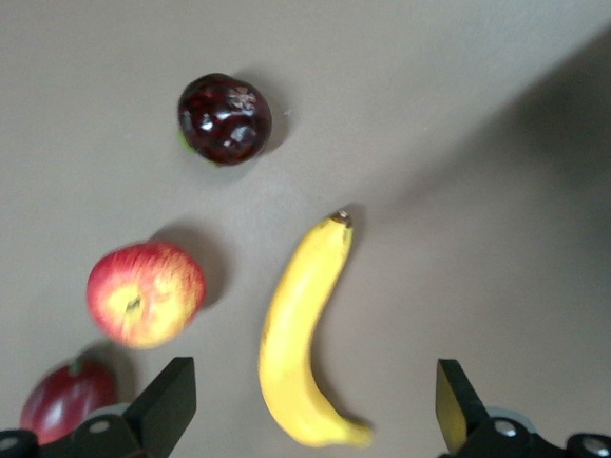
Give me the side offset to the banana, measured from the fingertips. 1.9 cm left
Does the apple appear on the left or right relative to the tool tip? Left
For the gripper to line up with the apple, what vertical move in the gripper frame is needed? 0.8 cm up
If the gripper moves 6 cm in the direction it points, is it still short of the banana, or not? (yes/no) Yes
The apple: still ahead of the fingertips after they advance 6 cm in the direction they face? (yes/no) Yes
